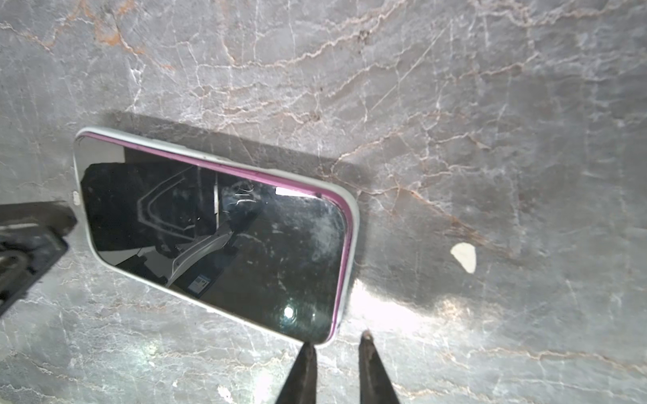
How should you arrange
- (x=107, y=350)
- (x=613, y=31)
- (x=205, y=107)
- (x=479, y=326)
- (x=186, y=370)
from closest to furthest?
(x=613, y=31), (x=479, y=326), (x=205, y=107), (x=186, y=370), (x=107, y=350)

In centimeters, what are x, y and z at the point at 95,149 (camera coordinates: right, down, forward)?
(-11.4, -2.4, 14.2)

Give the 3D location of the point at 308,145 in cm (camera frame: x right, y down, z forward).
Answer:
(-0.6, -2.3, 12.0)

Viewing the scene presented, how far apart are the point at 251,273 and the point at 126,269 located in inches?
3.15

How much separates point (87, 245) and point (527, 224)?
241 millimetres

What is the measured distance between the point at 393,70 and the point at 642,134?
0.083 metres

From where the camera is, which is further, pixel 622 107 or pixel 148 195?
pixel 148 195

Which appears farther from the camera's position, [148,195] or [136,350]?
[136,350]

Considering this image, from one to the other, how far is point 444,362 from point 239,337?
0.349 feet

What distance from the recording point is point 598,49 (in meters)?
0.082

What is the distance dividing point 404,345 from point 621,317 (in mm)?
80

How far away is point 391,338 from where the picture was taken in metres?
0.124

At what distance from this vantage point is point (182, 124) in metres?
0.139

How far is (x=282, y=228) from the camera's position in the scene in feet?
0.386

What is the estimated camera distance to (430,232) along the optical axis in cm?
11.0

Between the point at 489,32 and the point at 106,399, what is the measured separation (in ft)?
1.021

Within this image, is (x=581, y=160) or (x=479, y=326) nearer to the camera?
(x=581, y=160)

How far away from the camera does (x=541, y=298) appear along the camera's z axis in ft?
0.331

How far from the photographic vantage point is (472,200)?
10.2 cm

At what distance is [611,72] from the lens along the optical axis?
8.2 cm

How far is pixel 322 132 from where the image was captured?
0.117m

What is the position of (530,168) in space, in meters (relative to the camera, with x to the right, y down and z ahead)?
(0.074, -0.011, 0.094)

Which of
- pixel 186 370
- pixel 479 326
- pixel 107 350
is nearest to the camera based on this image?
pixel 479 326
